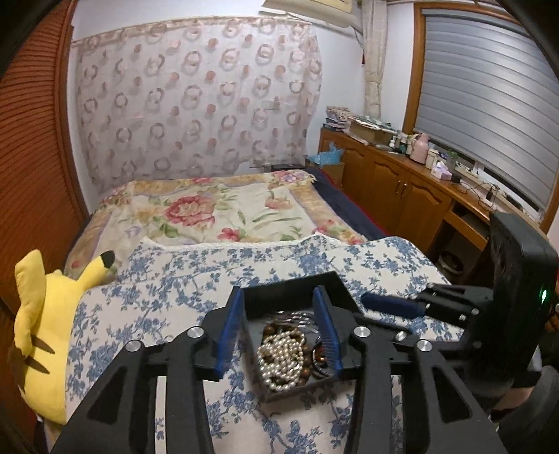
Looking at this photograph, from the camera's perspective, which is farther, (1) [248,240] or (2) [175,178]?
(2) [175,178]

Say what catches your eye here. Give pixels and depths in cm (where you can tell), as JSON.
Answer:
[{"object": "floral bedspread", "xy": [217, 209], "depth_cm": 101.0}, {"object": "yellow Pikachu plush", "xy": [45, 314]}, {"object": "white pearl necklace", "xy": [281, 360]}, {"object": "blue-flowered cushion", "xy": [168, 279], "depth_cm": 30.3}, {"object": "black open box", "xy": [297, 285], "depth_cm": 26.2}]

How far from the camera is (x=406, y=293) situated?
1.047 feet

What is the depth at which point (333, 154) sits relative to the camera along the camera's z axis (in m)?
1.781

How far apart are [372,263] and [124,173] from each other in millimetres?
2080

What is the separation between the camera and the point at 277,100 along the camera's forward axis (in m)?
1.696

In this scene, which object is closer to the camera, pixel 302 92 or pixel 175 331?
pixel 175 331

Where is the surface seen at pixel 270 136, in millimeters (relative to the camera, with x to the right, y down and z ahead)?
(-80, -970, 1904)

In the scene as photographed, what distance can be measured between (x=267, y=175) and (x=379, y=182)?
85.9cm

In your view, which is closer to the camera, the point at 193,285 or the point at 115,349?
the point at 115,349

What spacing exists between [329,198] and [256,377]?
109.9 cm

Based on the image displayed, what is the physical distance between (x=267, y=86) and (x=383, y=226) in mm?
1581

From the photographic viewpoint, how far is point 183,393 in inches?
1.86

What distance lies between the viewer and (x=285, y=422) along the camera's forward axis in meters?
0.164

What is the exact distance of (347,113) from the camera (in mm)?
1804

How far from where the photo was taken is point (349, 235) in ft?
2.964

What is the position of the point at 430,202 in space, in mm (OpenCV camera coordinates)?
(962, -228, 1112)

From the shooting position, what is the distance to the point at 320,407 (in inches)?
7.09
